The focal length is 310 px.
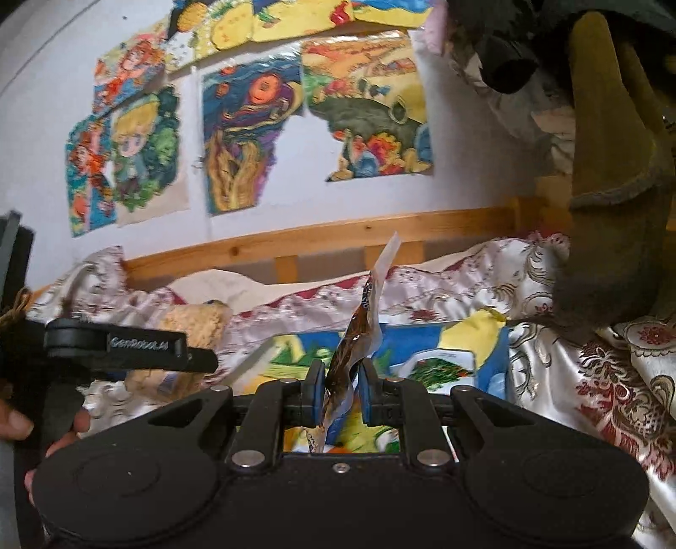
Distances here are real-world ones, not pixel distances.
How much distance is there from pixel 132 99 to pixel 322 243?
2.329 feet

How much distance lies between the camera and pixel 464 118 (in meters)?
0.598

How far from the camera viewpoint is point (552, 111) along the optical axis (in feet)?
1.048

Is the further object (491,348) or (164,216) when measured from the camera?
(164,216)

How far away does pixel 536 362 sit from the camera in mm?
295

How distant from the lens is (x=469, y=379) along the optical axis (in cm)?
27.6

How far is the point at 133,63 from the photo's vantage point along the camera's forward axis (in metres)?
0.588

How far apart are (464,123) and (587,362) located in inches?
22.61

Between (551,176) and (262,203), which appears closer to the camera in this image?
(551,176)

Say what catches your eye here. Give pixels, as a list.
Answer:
- colourful blue flat box [426, 345]

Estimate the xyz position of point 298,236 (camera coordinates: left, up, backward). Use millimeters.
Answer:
(89, 113, -640)

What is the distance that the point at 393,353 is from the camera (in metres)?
0.421

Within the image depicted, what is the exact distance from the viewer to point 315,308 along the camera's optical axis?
55.4cm

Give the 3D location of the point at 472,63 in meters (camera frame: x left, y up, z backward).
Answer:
(-0.231, 0.403, -0.417)

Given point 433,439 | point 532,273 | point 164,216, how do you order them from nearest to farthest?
1. point 433,439
2. point 532,273
3. point 164,216

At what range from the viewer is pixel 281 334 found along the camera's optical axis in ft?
1.700

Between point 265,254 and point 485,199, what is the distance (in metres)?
0.500

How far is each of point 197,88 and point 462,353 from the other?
81.7 cm
